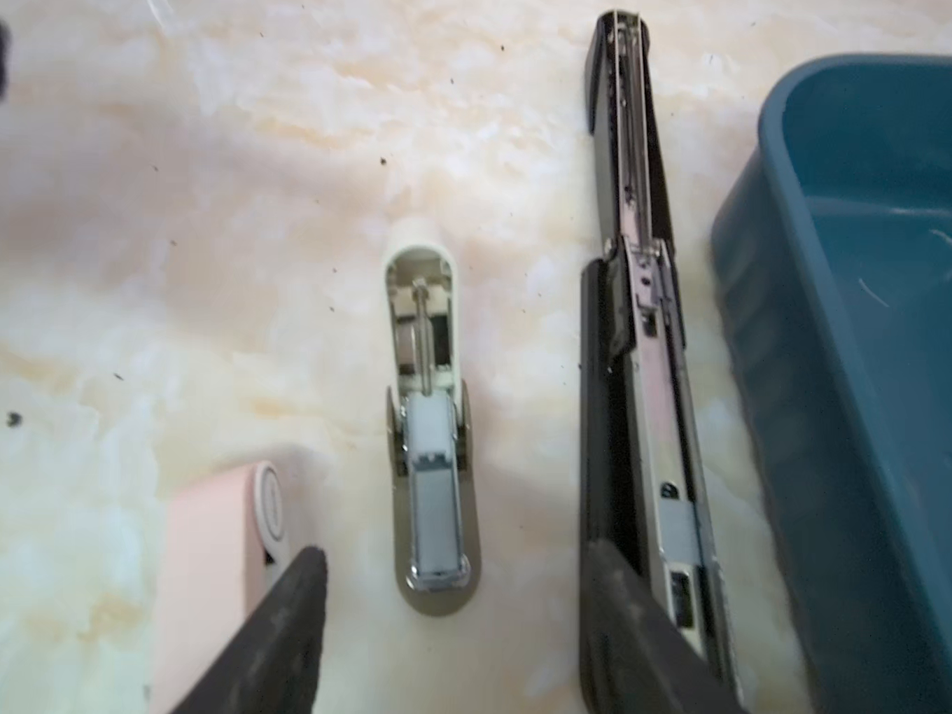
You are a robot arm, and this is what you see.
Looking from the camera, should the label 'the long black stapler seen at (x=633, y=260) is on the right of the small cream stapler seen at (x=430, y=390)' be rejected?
no
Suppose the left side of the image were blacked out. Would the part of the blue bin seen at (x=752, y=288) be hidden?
no
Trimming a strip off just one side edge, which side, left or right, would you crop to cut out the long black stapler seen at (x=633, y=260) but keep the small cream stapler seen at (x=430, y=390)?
right
